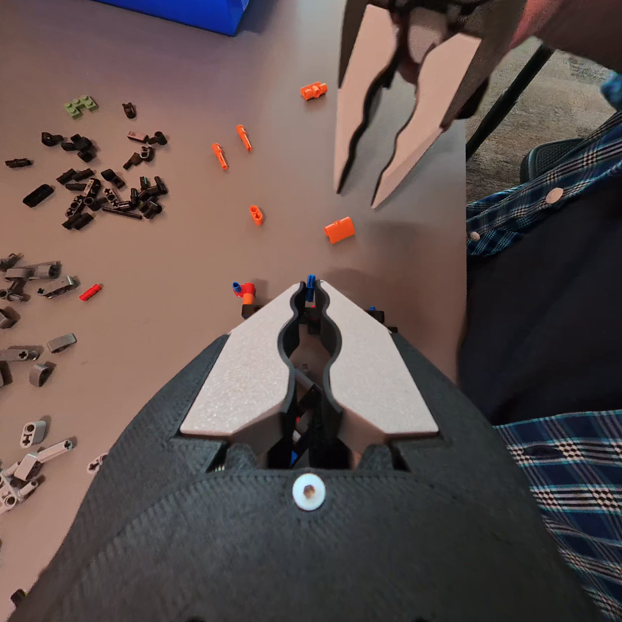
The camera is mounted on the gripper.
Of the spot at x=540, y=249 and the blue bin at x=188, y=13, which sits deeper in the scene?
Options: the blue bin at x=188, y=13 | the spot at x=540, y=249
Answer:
the blue bin at x=188, y=13
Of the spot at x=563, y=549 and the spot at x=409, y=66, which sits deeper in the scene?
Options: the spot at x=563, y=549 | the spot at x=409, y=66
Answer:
the spot at x=409, y=66
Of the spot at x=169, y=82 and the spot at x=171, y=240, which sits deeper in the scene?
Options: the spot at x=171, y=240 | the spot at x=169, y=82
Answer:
the spot at x=169, y=82
